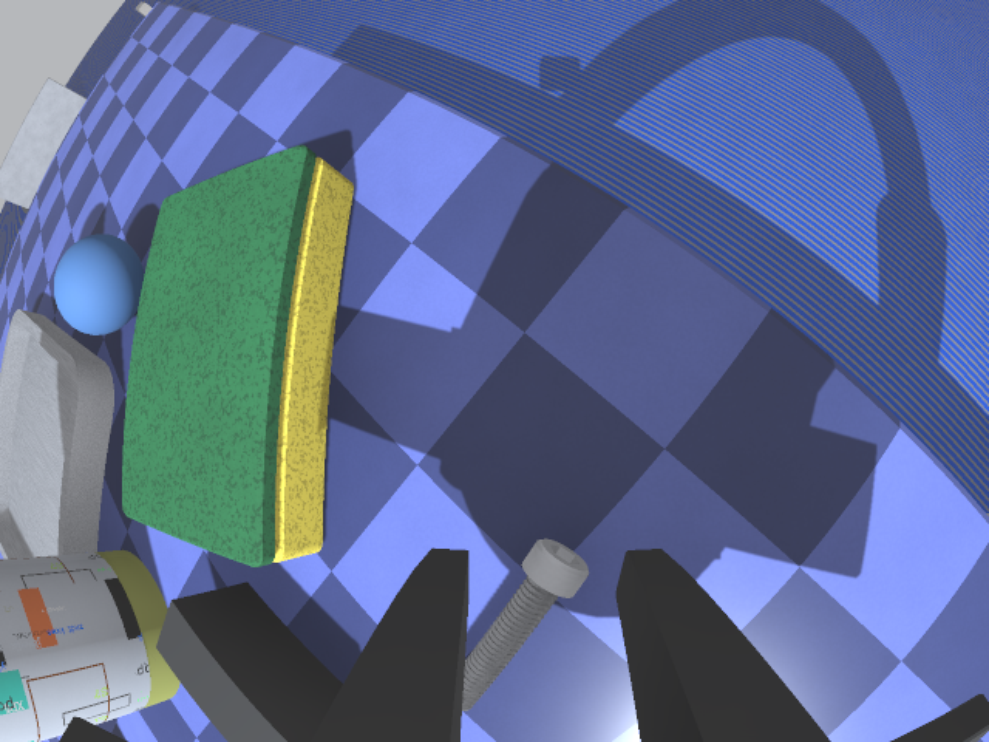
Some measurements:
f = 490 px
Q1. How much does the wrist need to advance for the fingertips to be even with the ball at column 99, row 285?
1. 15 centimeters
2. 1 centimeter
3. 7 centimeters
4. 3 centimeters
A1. 3

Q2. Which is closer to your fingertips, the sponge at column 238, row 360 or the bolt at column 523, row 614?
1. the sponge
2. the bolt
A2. 2

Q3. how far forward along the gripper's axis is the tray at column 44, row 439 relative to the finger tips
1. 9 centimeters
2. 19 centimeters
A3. 1

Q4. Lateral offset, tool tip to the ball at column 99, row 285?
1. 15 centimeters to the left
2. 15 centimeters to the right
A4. 1

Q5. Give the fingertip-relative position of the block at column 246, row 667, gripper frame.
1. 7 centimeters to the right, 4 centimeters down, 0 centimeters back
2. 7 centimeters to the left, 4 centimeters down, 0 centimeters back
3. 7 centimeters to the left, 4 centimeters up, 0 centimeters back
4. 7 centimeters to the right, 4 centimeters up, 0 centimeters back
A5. 2

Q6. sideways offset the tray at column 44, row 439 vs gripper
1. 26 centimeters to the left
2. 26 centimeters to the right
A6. 1

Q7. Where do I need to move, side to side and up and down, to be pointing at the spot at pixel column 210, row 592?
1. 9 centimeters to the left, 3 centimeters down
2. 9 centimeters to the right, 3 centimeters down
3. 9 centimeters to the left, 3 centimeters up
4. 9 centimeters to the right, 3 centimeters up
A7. 1

